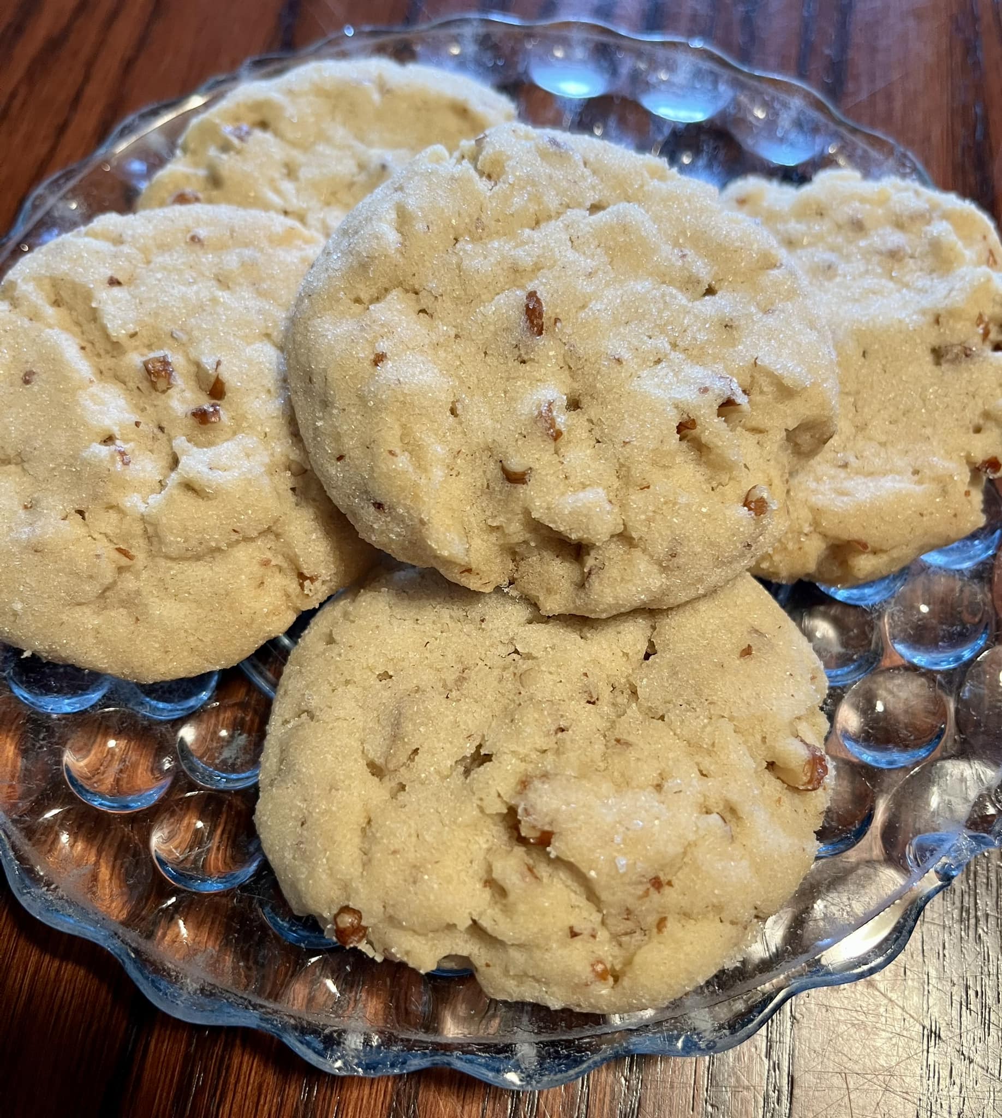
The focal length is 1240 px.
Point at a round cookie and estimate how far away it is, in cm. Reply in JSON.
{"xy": [543, 784], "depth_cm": 14.9}
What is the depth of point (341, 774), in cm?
15.5
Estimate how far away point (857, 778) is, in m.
0.18
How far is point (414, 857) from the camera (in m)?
0.15
